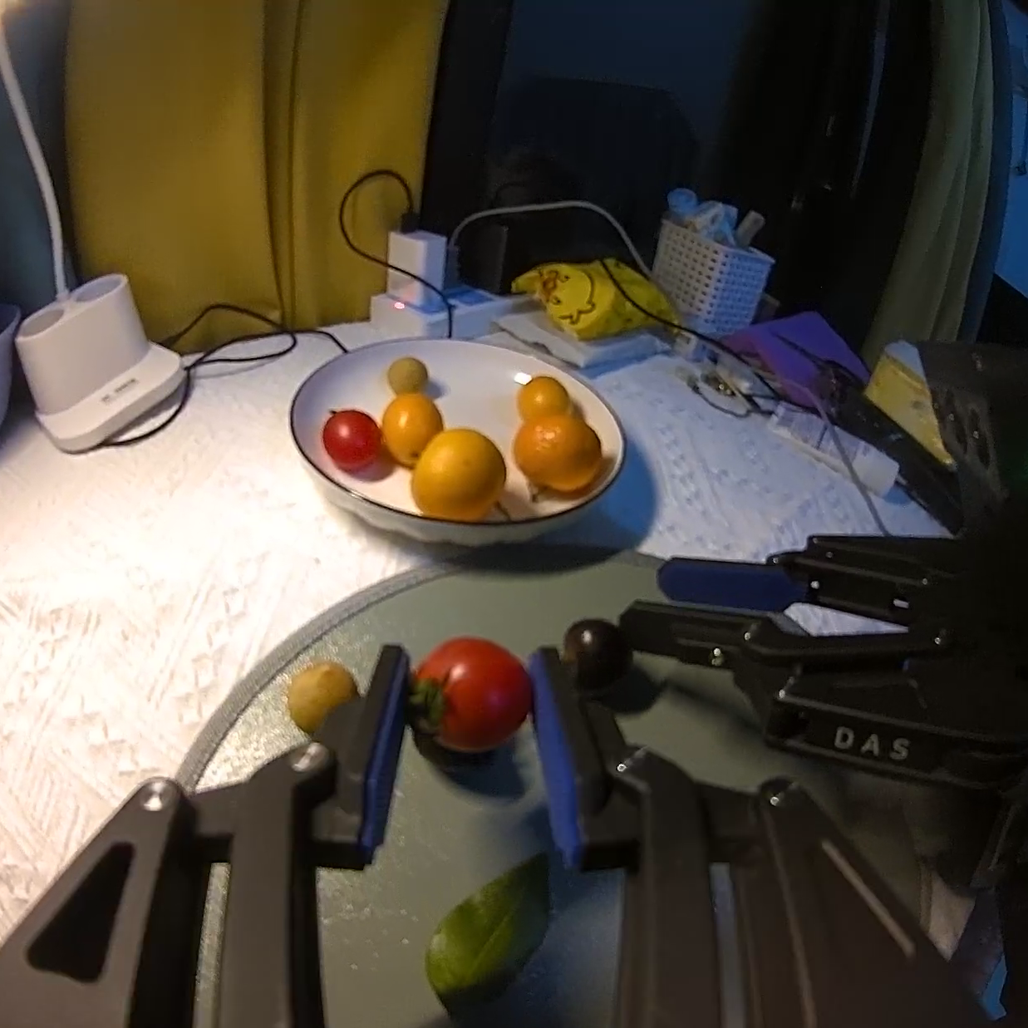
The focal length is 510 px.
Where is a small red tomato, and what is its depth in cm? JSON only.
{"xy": [471, 691], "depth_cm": 10.4}
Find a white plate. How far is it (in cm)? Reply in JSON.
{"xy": [476, 381], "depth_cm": 32.3}
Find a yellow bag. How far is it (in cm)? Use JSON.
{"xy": [577, 294], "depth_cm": 36.5}
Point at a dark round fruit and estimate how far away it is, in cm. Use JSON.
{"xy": [596, 651], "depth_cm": 15.9}
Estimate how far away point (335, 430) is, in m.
0.238
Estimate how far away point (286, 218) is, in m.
0.311
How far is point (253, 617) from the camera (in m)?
0.190
